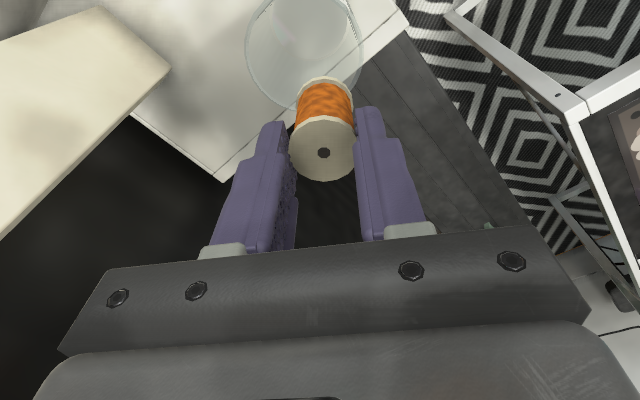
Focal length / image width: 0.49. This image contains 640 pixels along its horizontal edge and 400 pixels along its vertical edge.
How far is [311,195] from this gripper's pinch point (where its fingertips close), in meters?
0.515

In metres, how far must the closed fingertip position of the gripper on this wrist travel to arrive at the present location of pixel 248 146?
0.258

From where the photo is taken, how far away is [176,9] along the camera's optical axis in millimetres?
297

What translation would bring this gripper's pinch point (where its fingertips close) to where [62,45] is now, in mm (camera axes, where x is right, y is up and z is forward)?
(-190, 86, 87)

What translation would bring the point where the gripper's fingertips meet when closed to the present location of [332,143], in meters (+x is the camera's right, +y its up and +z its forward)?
(0.004, -0.003, -0.010)

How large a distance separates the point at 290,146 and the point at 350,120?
31 mm

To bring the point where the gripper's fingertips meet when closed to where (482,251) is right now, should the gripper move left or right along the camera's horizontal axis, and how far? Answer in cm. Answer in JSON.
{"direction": "right", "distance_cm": 2.9}

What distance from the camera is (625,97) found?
1.739 ft

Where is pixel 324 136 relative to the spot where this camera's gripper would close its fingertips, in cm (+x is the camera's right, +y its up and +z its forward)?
(0.0, 0.0, -1.3)

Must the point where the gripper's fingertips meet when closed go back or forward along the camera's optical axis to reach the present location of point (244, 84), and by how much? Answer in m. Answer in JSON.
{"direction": "forward", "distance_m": 0.191}

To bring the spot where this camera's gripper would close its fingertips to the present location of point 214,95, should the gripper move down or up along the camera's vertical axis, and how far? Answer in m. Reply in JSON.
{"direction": "up", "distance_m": 0.085}

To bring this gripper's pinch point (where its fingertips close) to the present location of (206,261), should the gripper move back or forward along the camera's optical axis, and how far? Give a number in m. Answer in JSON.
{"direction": "back", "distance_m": 0.079}

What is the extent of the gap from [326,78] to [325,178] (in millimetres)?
55

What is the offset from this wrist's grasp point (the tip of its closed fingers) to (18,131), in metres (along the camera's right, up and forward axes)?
(-0.172, 0.011, 0.033)

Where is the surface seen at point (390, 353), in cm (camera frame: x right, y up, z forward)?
(1.1, -2.3, 5.0)

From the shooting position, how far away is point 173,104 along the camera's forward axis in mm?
357

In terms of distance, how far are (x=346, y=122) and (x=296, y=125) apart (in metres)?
0.023

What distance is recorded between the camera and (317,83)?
170 millimetres

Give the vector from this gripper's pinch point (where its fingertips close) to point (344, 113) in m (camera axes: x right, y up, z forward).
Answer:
(0.009, 0.012, -0.003)

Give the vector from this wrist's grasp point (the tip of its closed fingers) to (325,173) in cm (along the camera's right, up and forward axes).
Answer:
(0.1, -1.5, 0.0)
